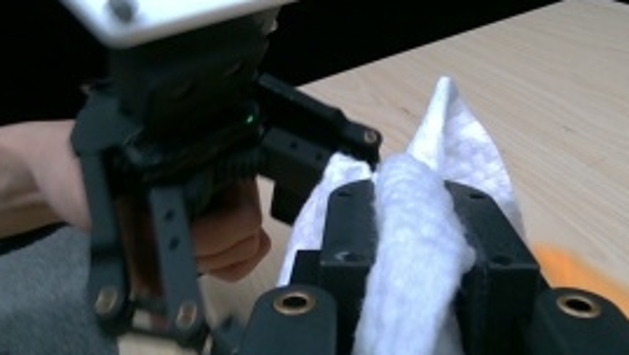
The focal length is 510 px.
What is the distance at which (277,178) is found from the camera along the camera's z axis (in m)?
0.192

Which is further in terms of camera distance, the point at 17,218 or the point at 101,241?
the point at 17,218

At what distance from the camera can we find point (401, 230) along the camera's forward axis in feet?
0.268

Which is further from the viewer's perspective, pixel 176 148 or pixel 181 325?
pixel 176 148

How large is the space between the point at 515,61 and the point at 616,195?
0.219m

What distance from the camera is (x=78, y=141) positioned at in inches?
6.83

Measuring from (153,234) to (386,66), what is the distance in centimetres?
40.0

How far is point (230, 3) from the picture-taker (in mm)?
151

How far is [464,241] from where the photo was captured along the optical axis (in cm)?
8.0

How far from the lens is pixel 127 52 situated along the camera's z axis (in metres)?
0.154

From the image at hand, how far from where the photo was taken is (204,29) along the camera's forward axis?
0.163 metres

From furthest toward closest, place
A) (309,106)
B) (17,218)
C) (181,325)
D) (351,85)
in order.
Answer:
(351,85), (17,218), (309,106), (181,325)

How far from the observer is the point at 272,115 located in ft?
0.654

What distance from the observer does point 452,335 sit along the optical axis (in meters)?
0.075

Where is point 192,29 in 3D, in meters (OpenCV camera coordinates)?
(-0.037, -0.046, 0.161)

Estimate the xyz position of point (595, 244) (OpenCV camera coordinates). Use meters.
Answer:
(0.162, 0.038, 0.280)

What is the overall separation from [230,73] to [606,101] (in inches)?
13.87

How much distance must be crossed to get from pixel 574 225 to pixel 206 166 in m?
0.226

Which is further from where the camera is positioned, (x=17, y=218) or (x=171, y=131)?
(x=17, y=218)

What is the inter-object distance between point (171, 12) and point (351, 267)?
3.91 inches

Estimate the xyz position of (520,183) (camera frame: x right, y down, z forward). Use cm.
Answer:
(14.0, 0.4, 33.6)

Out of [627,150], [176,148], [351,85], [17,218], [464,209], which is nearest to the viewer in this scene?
[464,209]

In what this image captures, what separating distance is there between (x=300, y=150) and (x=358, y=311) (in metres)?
0.119
